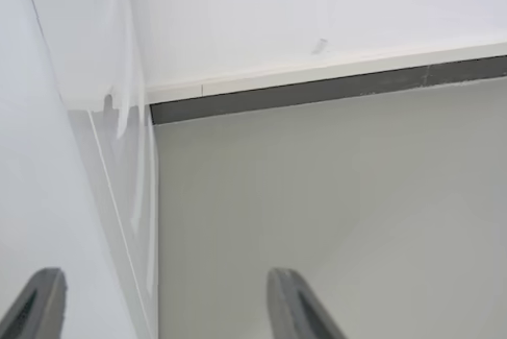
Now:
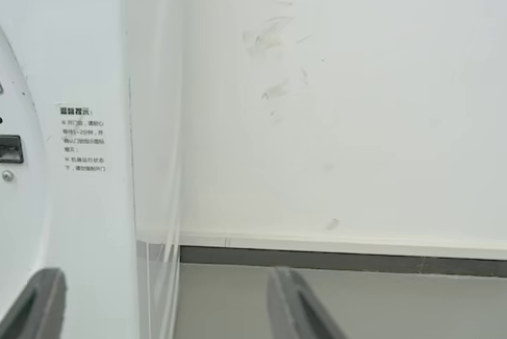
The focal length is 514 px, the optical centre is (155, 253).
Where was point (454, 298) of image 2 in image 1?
[465, 108]
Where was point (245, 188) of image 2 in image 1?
[212, 19]
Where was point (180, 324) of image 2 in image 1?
[164, 192]
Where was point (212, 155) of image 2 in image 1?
out of view
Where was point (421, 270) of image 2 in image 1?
[425, 83]
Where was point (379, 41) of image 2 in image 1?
out of view
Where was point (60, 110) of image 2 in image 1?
out of view
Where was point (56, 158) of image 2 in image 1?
out of view
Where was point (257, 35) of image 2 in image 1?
out of view
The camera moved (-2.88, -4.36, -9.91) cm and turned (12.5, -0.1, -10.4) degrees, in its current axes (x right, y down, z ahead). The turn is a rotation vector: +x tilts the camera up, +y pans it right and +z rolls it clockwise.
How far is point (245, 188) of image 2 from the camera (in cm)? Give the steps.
Match in image 1: (212, 19)
Lens distortion: small
With the camera's turn undone = (212, 19) rotated by (-12.5, 0.1, 10.4) degrees = (238, 156)
Parallax in y = 156 − 188 = -32 px
Pixels from centre = 156 − 253 = -97 px
Depth = (focal length × move down − pixels from centre × move ahead) / parallax = (514 × (-4.36) − (-97) × (-9.91)) / (-32) = (-2241.04 − 961.27) / (-32) = -3202.31 / (-32) = 100.1 cm
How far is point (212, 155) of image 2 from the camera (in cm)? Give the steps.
Match in image 1: out of view, so can't triangulate
Depth ≈ 98.3 cm
